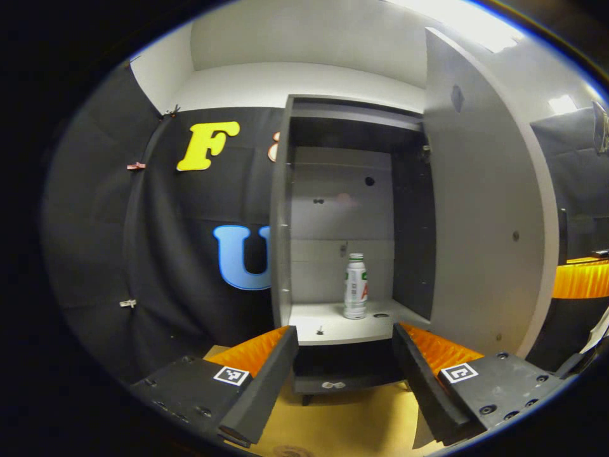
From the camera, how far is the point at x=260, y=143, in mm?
Approximately 877 mm
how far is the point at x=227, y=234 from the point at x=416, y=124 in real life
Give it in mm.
Approximately 803 mm
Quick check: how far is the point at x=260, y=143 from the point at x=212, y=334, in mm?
Approximately 1031 mm
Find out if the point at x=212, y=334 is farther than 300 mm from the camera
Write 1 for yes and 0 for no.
1
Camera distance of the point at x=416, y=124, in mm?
Approximately 405 mm
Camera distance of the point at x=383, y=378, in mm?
Approximately 382 mm
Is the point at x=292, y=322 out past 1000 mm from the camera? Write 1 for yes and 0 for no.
0
